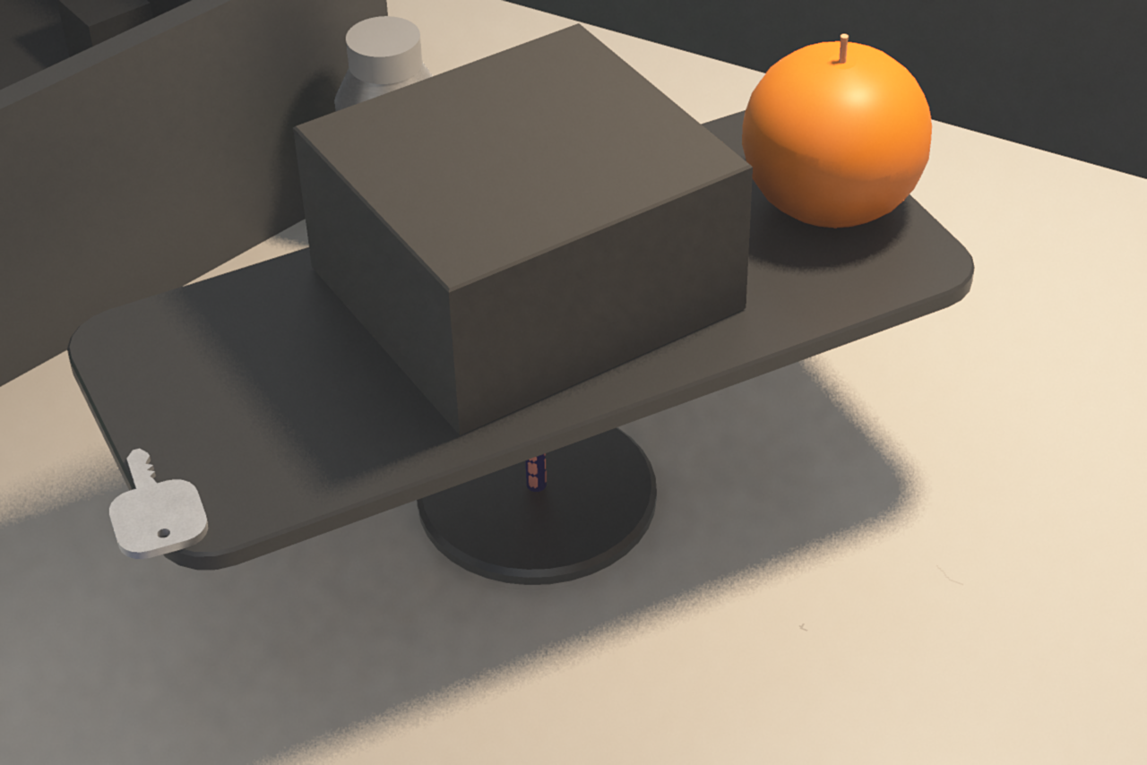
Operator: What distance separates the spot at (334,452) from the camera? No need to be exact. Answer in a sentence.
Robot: It's roughly 65 cm from the lens.
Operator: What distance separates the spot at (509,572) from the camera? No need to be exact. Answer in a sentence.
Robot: It's roughly 74 cm from the lens.
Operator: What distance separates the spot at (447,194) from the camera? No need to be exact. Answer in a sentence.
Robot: It's roughly 65 cm from the lens.
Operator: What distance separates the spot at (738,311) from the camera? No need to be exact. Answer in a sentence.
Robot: It's roughly 70 cm from the lens.
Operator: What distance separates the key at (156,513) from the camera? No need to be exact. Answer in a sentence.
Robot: It's roughly 63 cm from the lens.
